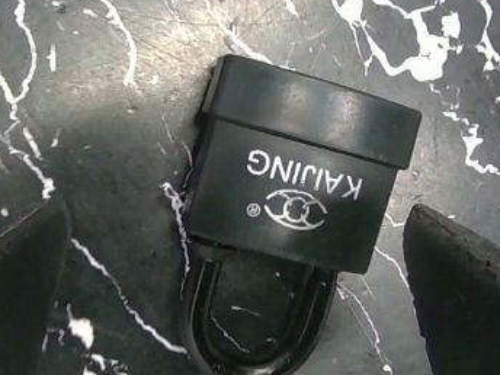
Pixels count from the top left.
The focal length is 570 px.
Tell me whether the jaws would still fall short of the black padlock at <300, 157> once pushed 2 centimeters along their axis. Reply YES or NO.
NO.
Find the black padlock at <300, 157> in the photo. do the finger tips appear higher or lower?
Lower.
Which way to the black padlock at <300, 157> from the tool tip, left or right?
Right.
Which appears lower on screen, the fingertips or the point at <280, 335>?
The point at <280, 335>.
